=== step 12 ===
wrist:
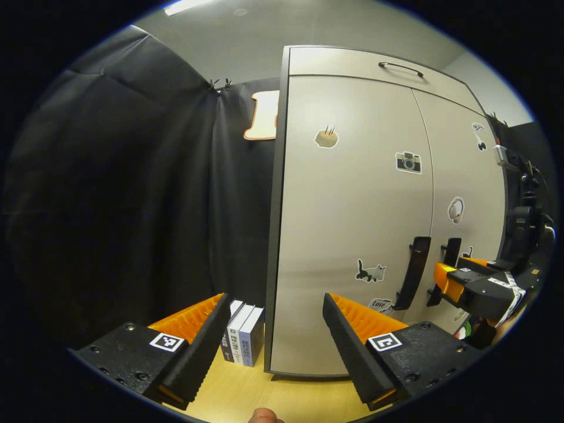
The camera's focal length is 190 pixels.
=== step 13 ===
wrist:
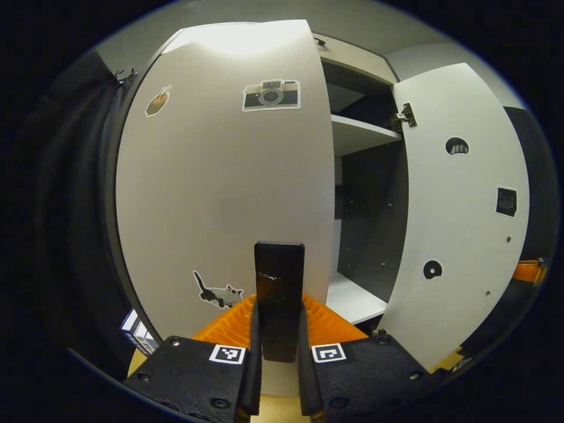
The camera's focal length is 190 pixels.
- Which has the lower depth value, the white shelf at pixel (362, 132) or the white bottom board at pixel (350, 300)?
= white shelf
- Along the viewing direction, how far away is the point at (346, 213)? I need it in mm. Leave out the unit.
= 525
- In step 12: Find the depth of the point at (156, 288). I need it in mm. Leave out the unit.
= 380
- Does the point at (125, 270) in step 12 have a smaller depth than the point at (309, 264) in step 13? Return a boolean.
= false
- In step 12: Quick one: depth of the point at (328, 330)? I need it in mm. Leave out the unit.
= 255
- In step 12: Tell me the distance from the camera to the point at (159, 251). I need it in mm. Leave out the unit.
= 409
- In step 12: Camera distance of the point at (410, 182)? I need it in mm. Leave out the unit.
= 222
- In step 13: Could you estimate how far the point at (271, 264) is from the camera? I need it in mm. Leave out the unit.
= 97
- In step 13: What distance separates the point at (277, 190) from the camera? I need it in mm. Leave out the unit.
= 125
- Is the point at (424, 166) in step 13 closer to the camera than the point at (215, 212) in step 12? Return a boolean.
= true
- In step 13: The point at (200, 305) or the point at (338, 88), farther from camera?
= point at (338, 88)
